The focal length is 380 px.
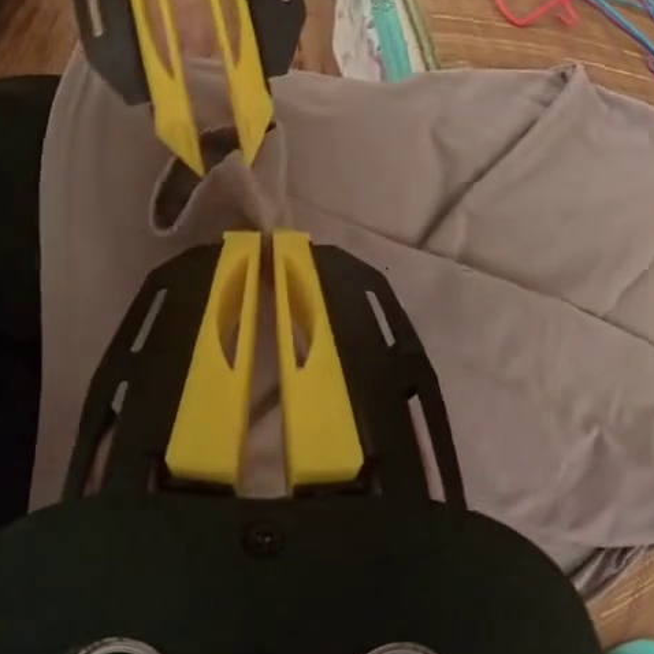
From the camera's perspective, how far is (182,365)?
7.5 centimetres

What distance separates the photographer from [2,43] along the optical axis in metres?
0.879

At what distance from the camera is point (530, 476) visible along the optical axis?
0.788ft

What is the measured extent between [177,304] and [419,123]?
0.238 metres

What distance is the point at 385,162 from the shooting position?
237mm

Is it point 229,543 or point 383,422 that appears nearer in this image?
point 229,543

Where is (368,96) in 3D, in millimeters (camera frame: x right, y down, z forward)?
(35, -159, 239)

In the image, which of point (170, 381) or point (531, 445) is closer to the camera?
point (170, 381)

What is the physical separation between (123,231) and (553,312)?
0.276 meters

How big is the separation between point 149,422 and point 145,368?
12 millimetres

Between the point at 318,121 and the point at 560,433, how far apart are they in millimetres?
269

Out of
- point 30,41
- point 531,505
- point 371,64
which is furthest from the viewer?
point 30,41

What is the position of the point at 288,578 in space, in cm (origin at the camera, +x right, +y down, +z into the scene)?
(-0.4, 3.5, 4.8)

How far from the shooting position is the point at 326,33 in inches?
35.42

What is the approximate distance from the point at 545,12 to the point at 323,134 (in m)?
0.359

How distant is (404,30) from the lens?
0.986 ft

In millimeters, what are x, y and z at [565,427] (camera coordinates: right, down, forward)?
(167, 76, 246)

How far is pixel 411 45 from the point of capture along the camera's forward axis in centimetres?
29.6

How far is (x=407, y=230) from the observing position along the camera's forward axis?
240 millimetres

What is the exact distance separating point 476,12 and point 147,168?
38.3cm

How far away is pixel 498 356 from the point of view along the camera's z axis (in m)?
0.244

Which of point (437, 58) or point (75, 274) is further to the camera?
point (437, 58)

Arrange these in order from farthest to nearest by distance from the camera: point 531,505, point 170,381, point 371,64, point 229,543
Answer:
point 371,64, point 531,505, point 170,381, point 229,543
